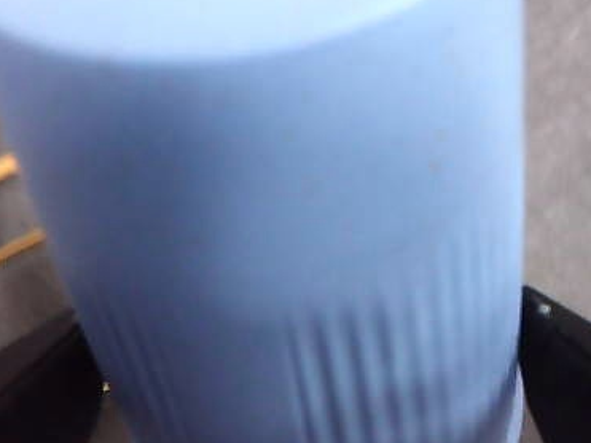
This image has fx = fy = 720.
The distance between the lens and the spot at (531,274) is 216 millimetres.
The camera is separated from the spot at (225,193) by 71 millimetres.
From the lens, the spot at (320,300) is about 80 millimetres away.
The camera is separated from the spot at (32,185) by 82 millimetres.
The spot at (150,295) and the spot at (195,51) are 31 millimetres apart.
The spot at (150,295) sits 82 millimetres from the camera.
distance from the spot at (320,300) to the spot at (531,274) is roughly 152 millimetres
